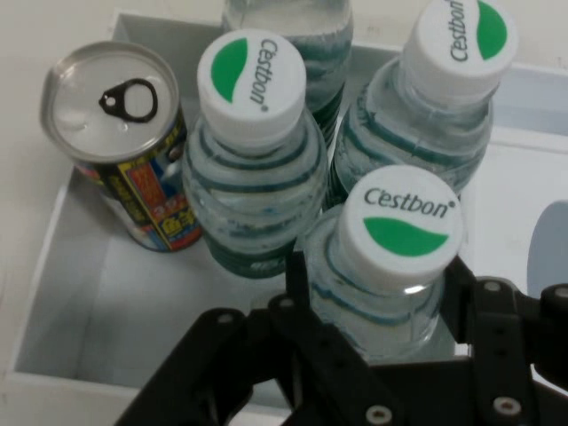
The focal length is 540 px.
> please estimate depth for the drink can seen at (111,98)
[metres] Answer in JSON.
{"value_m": 0.210}
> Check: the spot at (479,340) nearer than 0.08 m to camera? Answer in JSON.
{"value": false}
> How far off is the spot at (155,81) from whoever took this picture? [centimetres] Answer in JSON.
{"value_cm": 21.2}
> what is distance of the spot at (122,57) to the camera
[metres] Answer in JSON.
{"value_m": 0.215}
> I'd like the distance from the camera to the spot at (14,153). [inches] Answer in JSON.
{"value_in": 14.1}
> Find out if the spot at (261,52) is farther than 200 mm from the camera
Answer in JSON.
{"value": false}
